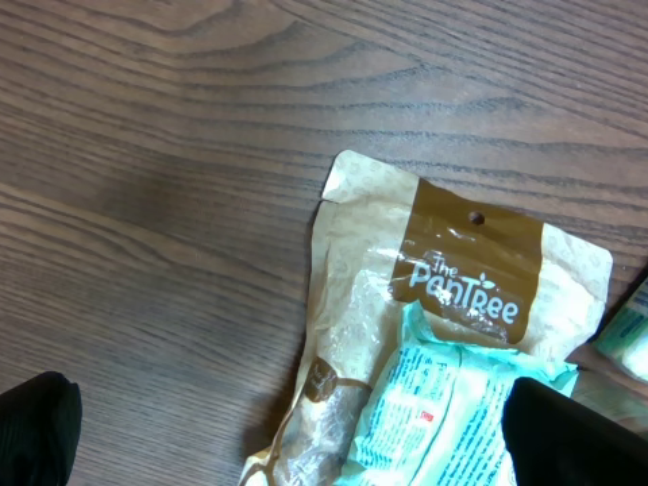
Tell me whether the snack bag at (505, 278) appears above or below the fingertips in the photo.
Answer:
Above
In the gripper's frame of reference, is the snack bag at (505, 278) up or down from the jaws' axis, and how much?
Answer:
Down by 1.4 in
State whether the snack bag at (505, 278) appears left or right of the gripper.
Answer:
Right
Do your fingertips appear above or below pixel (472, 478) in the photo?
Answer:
Above
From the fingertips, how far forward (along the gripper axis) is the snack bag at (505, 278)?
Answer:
4.3 in
